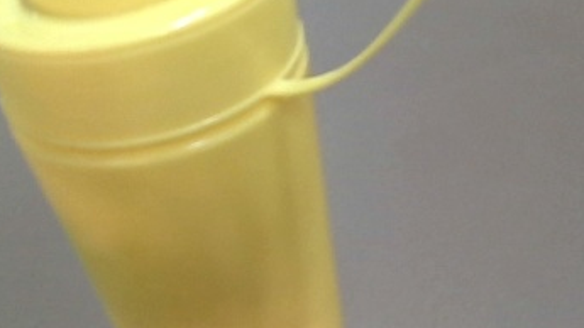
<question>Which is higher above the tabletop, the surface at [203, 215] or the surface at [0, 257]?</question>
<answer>the surface at [203, 215]</answer>
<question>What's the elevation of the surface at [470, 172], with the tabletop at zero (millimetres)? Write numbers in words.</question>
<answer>zero millimetres</answer>
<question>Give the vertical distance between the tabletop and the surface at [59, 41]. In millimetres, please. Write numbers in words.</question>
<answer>one hundred sixty-three millimetres</answer>
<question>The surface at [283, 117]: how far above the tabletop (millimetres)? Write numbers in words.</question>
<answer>one hundred thirty-seven millimetres</answer>
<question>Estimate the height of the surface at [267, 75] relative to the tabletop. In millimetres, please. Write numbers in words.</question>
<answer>one hundred forty-seven millimetres</answer>
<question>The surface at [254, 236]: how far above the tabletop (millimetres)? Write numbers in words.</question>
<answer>one hundred fourteen millimetres</answer>
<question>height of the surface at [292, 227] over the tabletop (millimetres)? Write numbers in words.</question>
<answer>one hundred nine millimetres</answer>
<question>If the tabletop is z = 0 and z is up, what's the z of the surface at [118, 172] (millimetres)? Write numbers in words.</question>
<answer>one hundred forty millimetres</answer>
